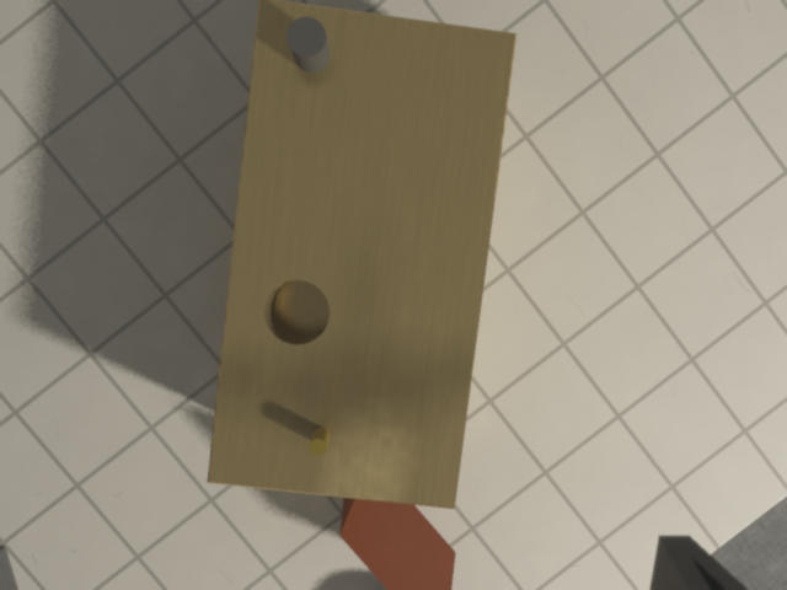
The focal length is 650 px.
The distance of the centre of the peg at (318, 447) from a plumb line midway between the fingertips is 1.1 cm.
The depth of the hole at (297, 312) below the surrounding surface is 2.1 cm.
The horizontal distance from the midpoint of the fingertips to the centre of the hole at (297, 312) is 3.6 cm.
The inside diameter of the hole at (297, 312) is 1.9 cm.
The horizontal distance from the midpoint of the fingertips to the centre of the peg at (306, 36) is 10.7 cm.
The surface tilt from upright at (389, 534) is 15 degrees.
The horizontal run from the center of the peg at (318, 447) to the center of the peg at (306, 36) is 11.2 cm.
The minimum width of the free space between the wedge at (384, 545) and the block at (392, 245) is 0.7 cm.
